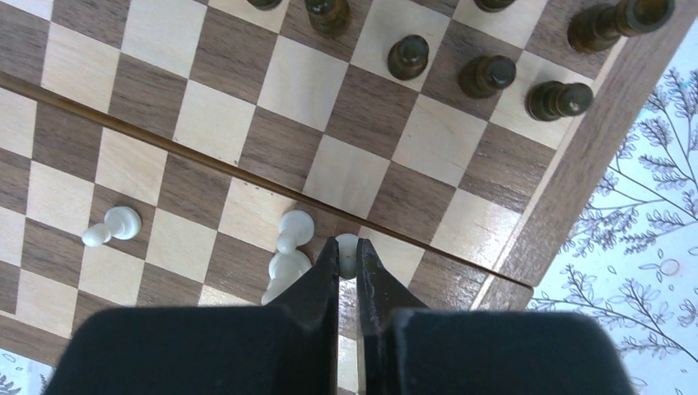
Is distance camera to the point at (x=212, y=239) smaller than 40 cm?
yes

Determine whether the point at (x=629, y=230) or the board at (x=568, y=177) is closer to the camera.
the board at (x=568, y=177)

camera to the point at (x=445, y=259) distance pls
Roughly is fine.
16 cm

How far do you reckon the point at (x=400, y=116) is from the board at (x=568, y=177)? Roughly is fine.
8 cm

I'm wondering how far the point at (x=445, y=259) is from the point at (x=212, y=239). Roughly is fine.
11 cm

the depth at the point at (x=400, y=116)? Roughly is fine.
15 cm

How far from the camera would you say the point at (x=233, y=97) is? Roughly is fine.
15 cm

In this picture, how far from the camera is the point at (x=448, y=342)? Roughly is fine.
3 cm

